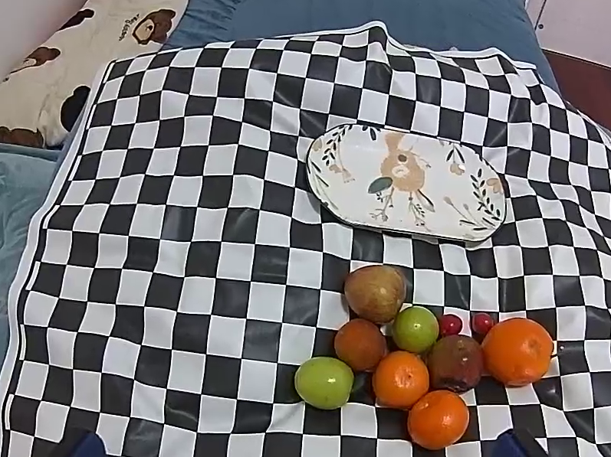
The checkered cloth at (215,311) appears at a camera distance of 19.8 inches.
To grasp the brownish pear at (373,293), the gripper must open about 2.6 inches.
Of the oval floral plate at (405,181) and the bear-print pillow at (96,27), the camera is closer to the oval floral plate.
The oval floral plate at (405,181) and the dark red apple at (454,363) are 10.2 inches apart.
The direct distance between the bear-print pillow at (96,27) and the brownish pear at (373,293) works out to 46.9 inches.
